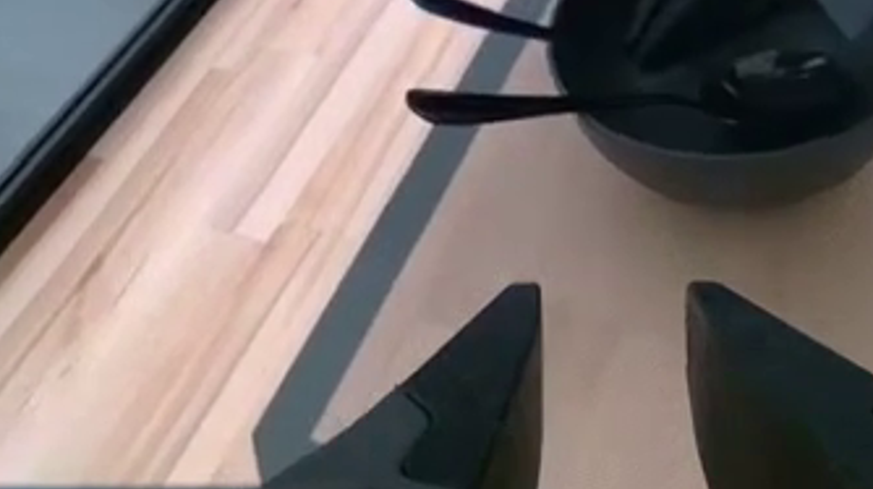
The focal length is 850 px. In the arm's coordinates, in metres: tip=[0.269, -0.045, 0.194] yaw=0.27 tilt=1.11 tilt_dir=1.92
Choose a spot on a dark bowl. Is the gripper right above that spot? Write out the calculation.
Dark bowl: pixel (707, 160)
Spot straight below the gripper: below the image
Offset right in the image ≈ 0.026 m
Offset up in the image ≈ 0.142 m
Image right, in the arm's axes = (cos(yaw), sin(yaw)) = (cos(0.27), sin(0.27)) = (0.964, 0.267)
Image up, in the arm's axes = (-sin(yaw), cos(yaw)) = (-0.267, 0.964)
Move = offset right × image right + offset up × image up = 0.026 × (0.964, 0.267) + 0.142 × (-0.267, 0.964) = (-0.013, 0.144) m
Goal = tip + move = (0.269, -0.045) + (-0.013, 0.144) = (0.256, 0.099) m
Distance to move = √((-0.013)² + 0.144²) = 0.145 m
Lined up (within 0.02 m)? 0.145 ≥ 0.02, so no
